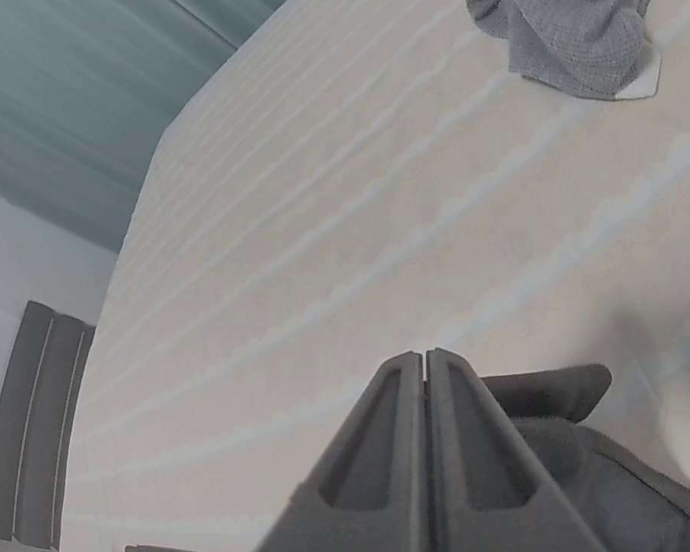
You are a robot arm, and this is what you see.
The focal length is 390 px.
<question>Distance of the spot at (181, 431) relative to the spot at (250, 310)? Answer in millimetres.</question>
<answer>About 168 millimeters</answer>
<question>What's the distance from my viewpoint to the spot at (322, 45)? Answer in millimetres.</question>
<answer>About 555 millimeters</answer>
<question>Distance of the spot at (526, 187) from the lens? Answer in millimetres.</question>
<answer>About 224 millimeters</answer>
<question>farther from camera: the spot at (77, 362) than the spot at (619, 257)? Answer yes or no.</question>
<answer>Yes</answer>
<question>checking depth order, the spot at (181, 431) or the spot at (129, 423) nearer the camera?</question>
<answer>The spot at (181, 431)</answer>
